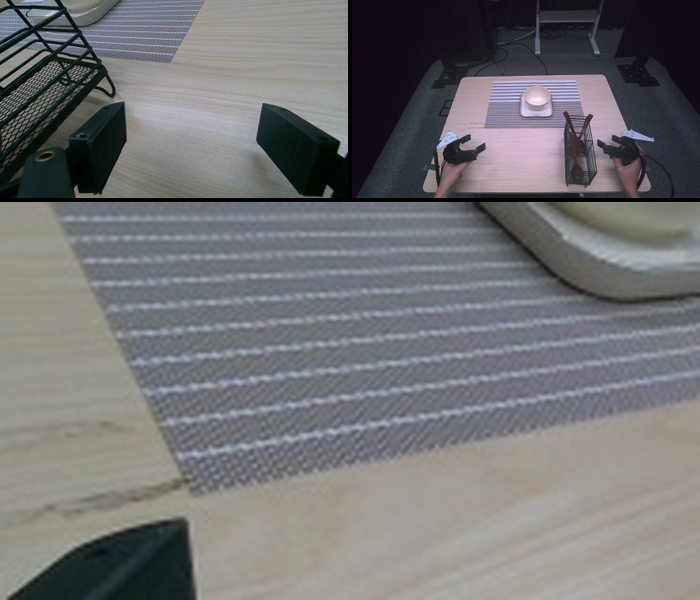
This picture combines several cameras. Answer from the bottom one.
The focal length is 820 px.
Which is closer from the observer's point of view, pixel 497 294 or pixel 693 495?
pixel 693 495

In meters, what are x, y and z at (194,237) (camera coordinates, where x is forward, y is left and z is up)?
(0.290, 0.049, 0.052)

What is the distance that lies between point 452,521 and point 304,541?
37mm

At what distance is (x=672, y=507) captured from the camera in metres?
0.219

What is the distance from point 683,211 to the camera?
0.334 m

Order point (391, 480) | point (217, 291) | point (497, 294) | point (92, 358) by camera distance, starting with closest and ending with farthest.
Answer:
point (391, 480) → point (92, 358) → point (217, 291) → point (497, 294)

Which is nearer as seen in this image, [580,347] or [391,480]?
[391,480]

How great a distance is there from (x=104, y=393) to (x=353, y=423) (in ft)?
0.204

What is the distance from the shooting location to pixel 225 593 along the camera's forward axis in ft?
0.572

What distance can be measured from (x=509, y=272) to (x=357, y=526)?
15.4cm

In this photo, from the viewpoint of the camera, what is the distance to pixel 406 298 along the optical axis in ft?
0.932

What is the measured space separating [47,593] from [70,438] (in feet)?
0.443

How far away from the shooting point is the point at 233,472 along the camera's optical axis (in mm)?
204

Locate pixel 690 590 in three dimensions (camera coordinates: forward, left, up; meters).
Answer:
(0.194, -0.086, -0.047)

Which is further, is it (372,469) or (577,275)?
(577,275)

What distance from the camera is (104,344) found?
0.237 metres

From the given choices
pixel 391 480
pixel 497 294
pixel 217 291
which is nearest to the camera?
pixel 391 480

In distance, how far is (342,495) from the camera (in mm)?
203

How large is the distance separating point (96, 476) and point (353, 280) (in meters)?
0.122

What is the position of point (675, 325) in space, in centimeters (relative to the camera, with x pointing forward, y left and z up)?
(30.7, -12.6, 3.0)

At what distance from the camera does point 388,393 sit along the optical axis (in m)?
0.240

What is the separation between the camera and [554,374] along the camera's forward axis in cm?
26.2

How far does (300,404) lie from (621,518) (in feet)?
0.303
